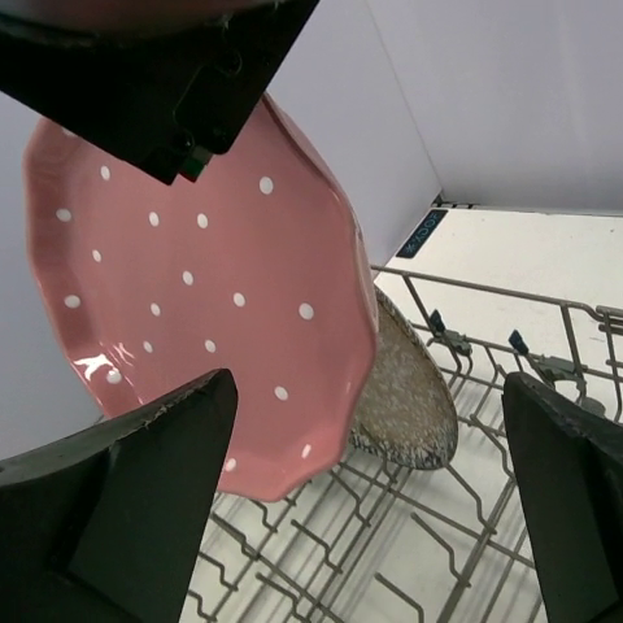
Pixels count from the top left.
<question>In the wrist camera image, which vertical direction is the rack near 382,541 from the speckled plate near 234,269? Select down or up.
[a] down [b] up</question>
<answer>a</answer>
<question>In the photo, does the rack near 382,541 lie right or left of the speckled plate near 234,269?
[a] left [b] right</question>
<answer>b</answer>
